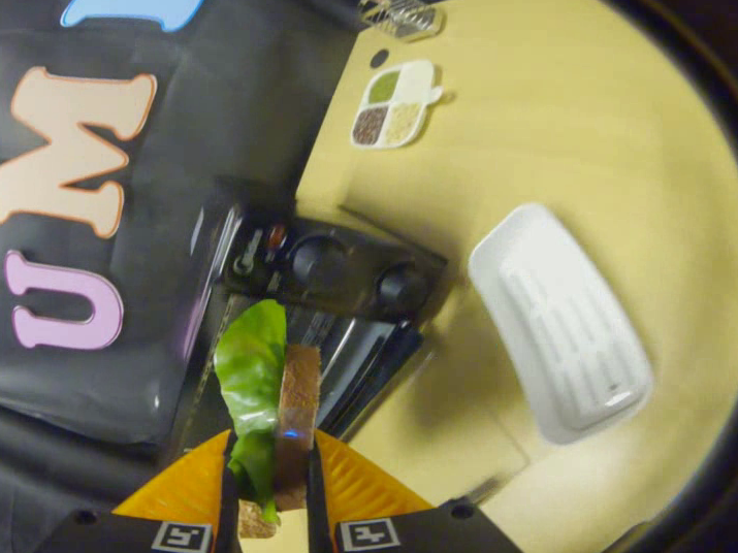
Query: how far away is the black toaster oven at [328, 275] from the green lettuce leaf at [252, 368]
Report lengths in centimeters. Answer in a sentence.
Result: The direct distance between the green lettuce leaf at [252, 368] and the black toaster oven at [328, 275] works out to 9.4 cm.
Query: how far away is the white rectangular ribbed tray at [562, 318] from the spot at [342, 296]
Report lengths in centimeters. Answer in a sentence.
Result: The direct distance between the spot at [342, 296] and the white rectangular ribbed tray at [562, 318] works out to 15.6 cm.
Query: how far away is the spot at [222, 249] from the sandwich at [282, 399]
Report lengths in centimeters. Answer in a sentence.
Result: The direct distance between the sandwich at [282, 399] and the spot at [222, 249] works out to 11.1 cm.
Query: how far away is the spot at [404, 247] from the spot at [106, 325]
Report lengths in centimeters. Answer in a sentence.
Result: The direct distance between the spot at [106, 325] and the spot at [404, 247] works out to 72.0 cm.
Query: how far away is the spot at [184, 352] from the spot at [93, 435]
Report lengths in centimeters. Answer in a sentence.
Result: The direct distance between the spot at [93, 435] and the spot at [184, 352] works out to 96.9 cm.
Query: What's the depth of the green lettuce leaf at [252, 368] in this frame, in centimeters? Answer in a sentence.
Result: Relative to the camera, the green lettuce leaf at [252, 368] sits at a depth of 12.0 cm.
